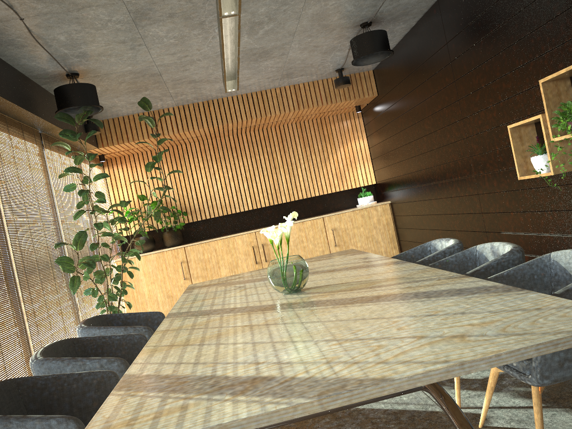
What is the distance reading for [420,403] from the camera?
341cm

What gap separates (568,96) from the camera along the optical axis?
386 cm

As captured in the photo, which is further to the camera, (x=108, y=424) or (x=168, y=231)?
(x=168, y=231)

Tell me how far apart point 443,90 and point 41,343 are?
17.2 ft

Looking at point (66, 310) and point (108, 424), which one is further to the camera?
point (66, 310)

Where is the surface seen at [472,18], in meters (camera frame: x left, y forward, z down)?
(-1.90, 5.03, -1.99)

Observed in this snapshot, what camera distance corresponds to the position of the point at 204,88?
7.28 meters

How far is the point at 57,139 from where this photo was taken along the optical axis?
22.0 feet

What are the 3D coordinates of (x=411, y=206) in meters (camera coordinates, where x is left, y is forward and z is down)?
(-1.99, 7.84, -0.12)

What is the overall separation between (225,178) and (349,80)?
9.54 ft

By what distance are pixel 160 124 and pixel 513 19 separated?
5.37m

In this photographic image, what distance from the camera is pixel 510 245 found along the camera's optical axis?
3427 mm

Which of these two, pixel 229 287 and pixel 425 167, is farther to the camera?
pixel 425 167

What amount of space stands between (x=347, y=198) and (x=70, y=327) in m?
5.57

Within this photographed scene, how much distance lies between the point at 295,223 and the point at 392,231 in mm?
1752

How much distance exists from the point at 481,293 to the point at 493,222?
11.4 ft

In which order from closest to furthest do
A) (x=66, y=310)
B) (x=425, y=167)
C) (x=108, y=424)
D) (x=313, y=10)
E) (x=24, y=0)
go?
(x=108, y=424) < (x=24, y=0) < (x=313, y=10) < (x=66, y=310) < (x=425, y=167)

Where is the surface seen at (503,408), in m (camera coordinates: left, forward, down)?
(-1.36, 3.10, 1.21)

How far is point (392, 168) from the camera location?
8.34 metres

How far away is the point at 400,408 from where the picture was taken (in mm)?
3397

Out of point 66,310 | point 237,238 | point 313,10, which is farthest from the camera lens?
point 237,238

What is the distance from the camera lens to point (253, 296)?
3586 mm

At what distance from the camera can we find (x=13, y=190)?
197 inches
